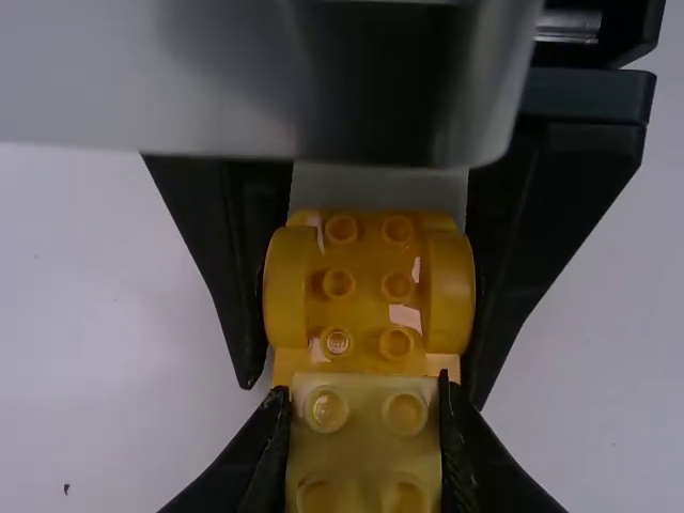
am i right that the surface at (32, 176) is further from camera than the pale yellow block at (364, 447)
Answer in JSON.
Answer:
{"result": true}
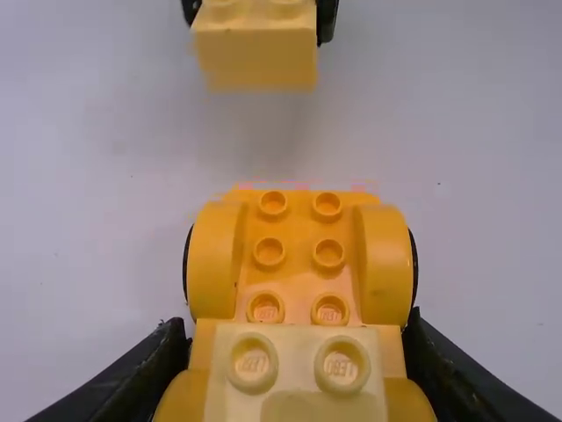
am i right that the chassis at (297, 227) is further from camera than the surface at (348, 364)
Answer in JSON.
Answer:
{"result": true}
